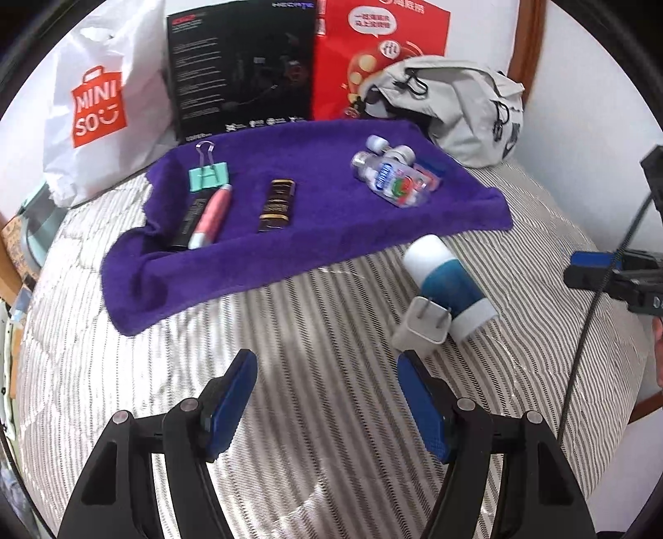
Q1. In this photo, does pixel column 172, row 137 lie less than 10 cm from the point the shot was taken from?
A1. Nope

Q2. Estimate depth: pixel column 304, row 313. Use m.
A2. 0.168 m

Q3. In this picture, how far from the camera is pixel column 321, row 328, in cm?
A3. 16.2 cm

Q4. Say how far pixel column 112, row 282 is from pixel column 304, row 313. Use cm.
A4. 13.5 cm

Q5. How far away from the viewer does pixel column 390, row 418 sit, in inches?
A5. 5.1 in

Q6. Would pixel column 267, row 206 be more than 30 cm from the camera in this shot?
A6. Nope

